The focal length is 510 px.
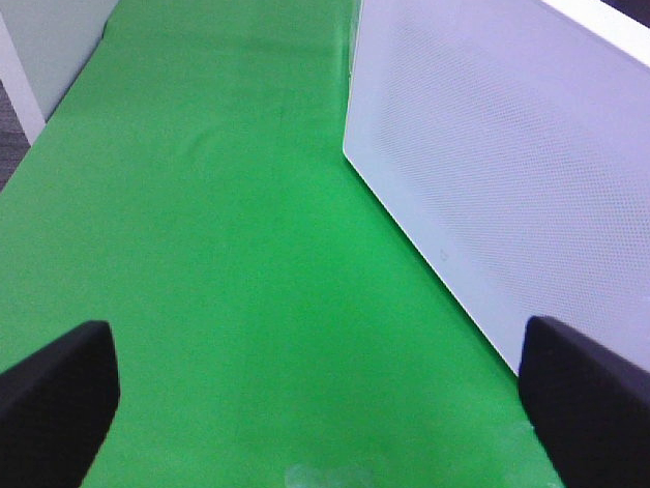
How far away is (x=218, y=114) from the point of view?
0.557 meters

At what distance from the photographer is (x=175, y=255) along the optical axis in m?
0.436

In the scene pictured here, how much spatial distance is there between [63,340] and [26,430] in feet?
0.072

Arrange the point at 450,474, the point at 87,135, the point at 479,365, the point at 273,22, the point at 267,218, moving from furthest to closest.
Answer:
1. the point at 273,22
2. the point at 87,135
3. the point at 267,218
4. the point at 479,365
5. the point at 450,474

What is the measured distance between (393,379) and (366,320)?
50mm

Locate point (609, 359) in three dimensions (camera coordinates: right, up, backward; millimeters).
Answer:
(54, -22, -99)

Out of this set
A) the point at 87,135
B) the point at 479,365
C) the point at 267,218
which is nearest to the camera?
the point at 479,365

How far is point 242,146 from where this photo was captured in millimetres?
525

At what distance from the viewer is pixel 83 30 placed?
0.610m

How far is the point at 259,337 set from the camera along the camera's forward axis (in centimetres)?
39.0

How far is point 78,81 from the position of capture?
58.9 centimetres

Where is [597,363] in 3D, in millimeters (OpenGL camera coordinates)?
(50, -22, -96)

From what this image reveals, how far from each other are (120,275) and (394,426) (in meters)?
0.246

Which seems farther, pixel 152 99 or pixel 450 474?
pixel 152 99

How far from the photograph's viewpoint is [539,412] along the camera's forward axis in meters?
0.115

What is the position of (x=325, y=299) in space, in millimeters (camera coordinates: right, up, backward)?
(0, -45, -413)

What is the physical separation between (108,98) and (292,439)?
1.409ft

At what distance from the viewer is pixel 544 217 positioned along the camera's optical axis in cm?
30.1

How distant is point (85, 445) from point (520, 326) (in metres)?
0.308

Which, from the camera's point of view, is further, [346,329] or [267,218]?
[267,218]

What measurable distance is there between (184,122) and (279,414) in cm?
33.5

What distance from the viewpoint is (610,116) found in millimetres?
243

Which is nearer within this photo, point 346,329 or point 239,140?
point 346,329
